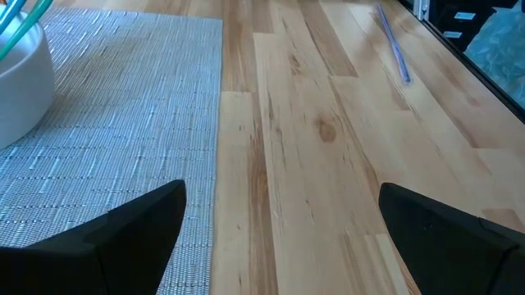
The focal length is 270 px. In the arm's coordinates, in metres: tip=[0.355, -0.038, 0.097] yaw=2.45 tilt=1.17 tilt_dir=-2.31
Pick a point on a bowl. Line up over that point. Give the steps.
Bowl: at (26, 65)
Going straight down, the gripper lands at: (266, 282)
Error right in the picture ~ -0.172 m
Error up in the picture ~ 0.102 m
Picture right, in the arm's axes = (cos(yaw), sin(yaw)) = (cos(2.45), sin(2.45)) = (-0.770, 0.638)
Picture up, in the arm's axes = (-sin(yaw), cos(yaw)) = (-0.638, -0.770)
Move = error right * picture right + error up * picture up = -0.172 * (-0.770, 0.638) + 0.102 * (-0.638, -0.770) = (0.067, -0.188) m
New position = tip + move = (0.355, -0.038) + (0.067, -0.188) = (0.422, -0.226) m
Distance to move = sqrt(0.067**2 + (-0.188)**2) = 0.200 m
Lined up before moving (within 0.02 m)? 0.200 >= 0.02, so no
